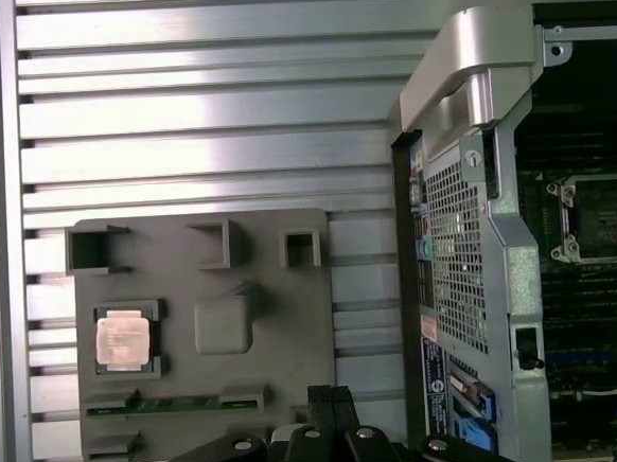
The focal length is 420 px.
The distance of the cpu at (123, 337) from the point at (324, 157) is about 228 millimetres.
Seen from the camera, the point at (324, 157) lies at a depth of 373 millimetres.
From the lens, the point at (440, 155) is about 285 millimetres away.
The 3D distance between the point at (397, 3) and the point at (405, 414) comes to 366 millimetres.
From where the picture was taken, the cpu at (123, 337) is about 340 millimetres away.
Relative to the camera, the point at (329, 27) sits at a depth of 379 millimetres.
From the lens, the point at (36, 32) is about 371 millimetres away.
